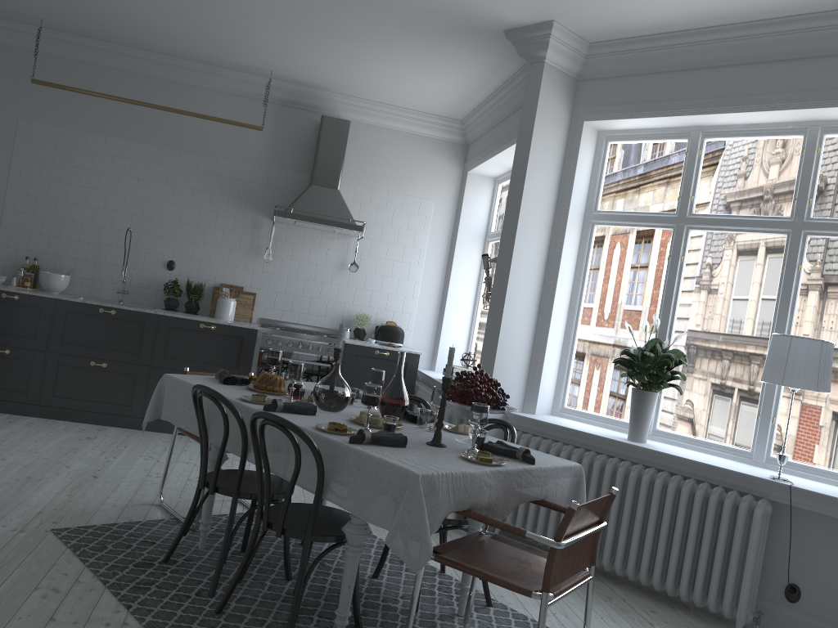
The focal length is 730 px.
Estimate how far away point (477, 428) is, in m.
3.058
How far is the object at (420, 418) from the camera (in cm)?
377.1
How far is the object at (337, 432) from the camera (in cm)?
308.9
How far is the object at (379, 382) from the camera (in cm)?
393.6
